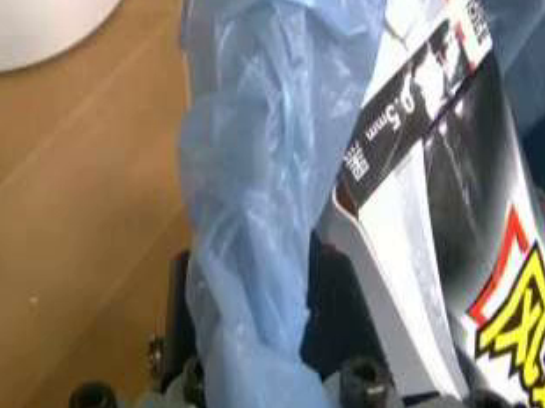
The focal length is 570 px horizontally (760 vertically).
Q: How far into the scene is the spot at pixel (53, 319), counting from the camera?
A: 49.7 centimetres or so.
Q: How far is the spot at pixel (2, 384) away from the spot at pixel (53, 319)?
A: Roughly 6.0 centimetres in a straight line.
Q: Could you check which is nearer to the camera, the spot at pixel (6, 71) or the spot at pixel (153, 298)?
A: Should be the spot at pixel (153, 298).
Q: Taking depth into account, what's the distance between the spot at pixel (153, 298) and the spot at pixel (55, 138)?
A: My estimate is 17.4 centimetres.
